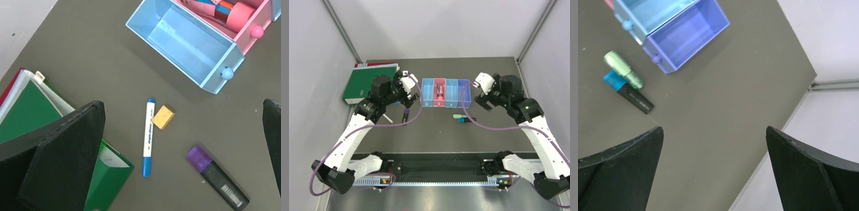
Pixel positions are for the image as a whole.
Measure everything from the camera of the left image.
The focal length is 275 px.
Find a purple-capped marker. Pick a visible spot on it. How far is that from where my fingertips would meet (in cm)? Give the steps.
Where the fingertips would meet: at (182, 106), depth: about 14.9 cm
Purple-capped marker: at (217, 178), depth: about 38.3 cm
Ahead = object depth - fingertip depth = 38.3 - 14.9 = 23.4 cm
Right of the fingertips: about 5.1 cm
Down from the fingertips: about 13.1 cm
Distance = sqrt(ahead^2 + right^2 + down^2) = sqrt(23.4^2 + 5.1^2 + 13.1^2) = 27.3 cm
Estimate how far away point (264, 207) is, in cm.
36.8
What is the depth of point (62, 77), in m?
0.540
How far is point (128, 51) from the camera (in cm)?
50.2
